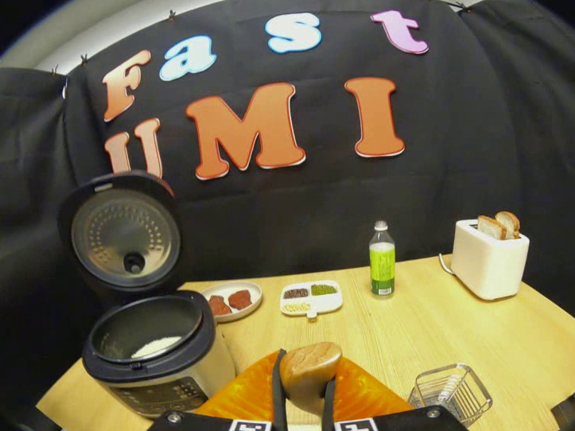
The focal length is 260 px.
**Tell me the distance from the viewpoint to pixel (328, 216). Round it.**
74 cm

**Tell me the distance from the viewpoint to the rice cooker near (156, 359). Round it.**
23 cm

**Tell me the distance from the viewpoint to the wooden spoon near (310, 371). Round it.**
9 cm

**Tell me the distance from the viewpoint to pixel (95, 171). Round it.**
79 cm

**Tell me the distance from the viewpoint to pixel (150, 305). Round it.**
38 cm

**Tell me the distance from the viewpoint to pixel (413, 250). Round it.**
72 cm

